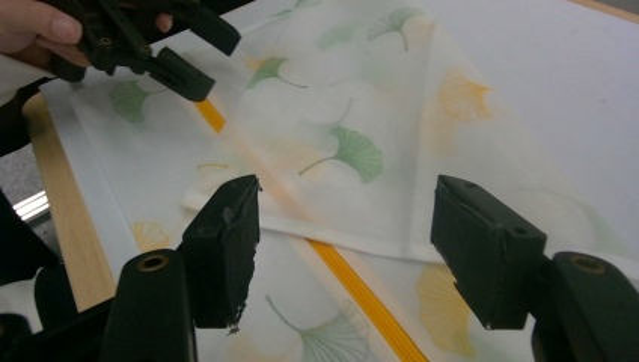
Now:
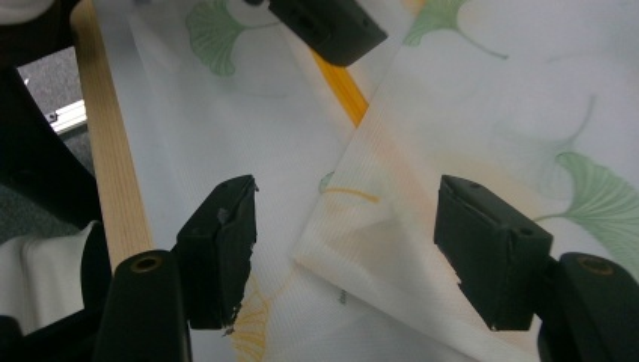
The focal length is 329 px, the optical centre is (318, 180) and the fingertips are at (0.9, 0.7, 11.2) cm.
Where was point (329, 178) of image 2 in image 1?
[201, 162]
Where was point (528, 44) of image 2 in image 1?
[318, 79]
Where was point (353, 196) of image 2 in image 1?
[214, 167]
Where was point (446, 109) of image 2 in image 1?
[271, 117]
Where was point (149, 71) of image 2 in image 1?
[86, 128]
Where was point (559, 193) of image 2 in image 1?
[331, 148]
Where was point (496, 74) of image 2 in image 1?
[300, 96]
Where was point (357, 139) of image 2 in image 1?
[218, 140]
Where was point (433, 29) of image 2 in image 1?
[264, 78]
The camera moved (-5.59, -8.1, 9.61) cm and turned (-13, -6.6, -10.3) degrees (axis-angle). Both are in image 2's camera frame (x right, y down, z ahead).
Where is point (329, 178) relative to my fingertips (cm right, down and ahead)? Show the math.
Match in image 1: (201, 162)
Lens distortion: small
With the camera's turn undone = (201, 162) rotated by (13, 6.6, 10.3) degrees = (250, 69)
Parallax in y = 69 - 178 = -109 px
Pixels from centre = 69 - 180 = -111 px
Depth = (focal length × move down - pixels from centre × move ahead) / parallax = (329 × (-8.1) - (-111) × 9.61) / (-109) = (-2664.9 - (-1066.71)) / (-109) = -1598.19 / (-109) = 14.7 cm
Right of the camera = (x - centre x) × depth / focal length = (329 - 318) × 14.7 / 329 = 0.5 cm
Down from the camera = (y - centre y) × depth / focal length = (178 - 180) × 14.7 / 329 = -0.1 cm
Offset = (right, down, depth) - fingertips = (0.5, -0.1, 14.7) - (0.9, 0.7, 11.2) = (-0.4, -0.8, 3.5) cm
Between the fingers? no
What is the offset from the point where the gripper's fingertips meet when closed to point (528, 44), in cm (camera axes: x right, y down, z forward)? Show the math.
Match in image 1: (318, 79)
Lens distortion: small
With the camera's turn undone = (318, 79) rotated by (13, 6.6, 10.3) degrees = (386, -6)
Parallax in x = 386 - 528 = -142 px
Pixels from centre = 386 - 318 = 68 px
Depth = (focal length × move right - pixels from centre × move ahead) / parallax = (329 × (-5.59) - 68 × 9.61) / (-142) = (-1839.11 - 653.48) / (-142) = -2492.59 / (-142) = 17.6 cm
Right of the camera = (x - centre x) × depth / focal length = (528 - 318) × 17.6 / 329 = 11.2 cm
Down from the camera = (y - centre y) × depth / focal length = (44 - 180) × 17.6 / 329 = -7.3 cm
Offset = (right, down, depth) - fingertips = (11.2, -7.3, 17.6) - (0.9, 0.7, 11.2) = (10.3, -8.0, 6.4) cm
Between the fingers? no
